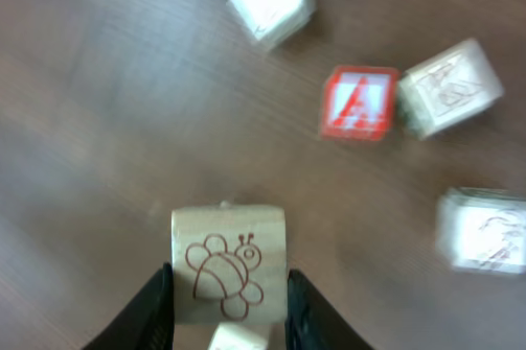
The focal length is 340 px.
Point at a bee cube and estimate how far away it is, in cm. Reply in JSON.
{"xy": [228, 239], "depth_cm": 8.8}
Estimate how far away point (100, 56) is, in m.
0.236
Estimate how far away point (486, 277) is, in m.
0.185
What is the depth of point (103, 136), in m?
0.244
